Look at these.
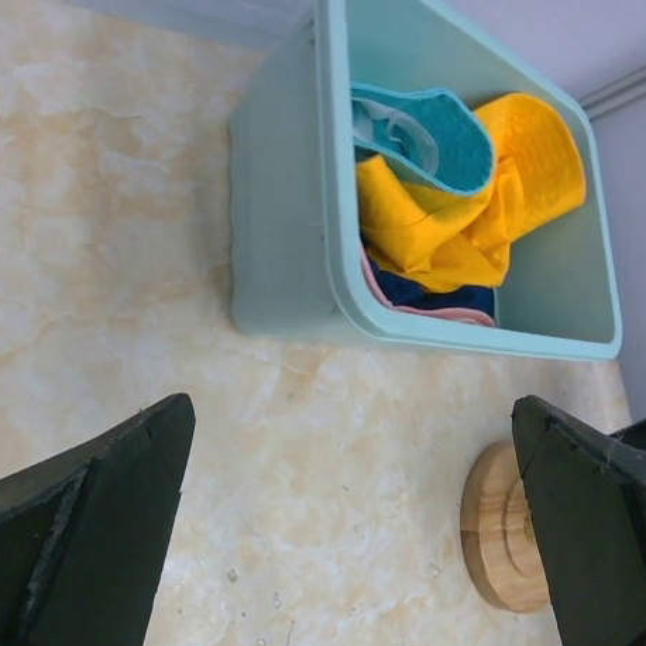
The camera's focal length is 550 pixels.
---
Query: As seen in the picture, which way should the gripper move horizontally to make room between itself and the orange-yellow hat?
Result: left
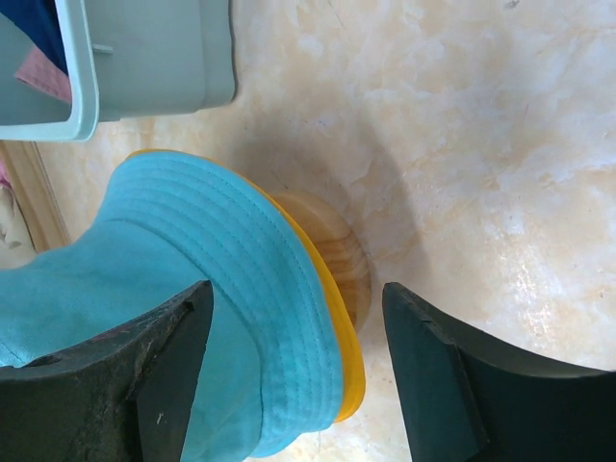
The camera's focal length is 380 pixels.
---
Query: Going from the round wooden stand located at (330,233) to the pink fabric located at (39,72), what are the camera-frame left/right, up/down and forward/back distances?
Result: 28.7 centimeters left, 16.2 centimeters up, 8.7 centimeters forward
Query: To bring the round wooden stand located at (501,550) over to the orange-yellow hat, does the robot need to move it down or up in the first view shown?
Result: up
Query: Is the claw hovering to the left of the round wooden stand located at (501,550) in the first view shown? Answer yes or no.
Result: yes
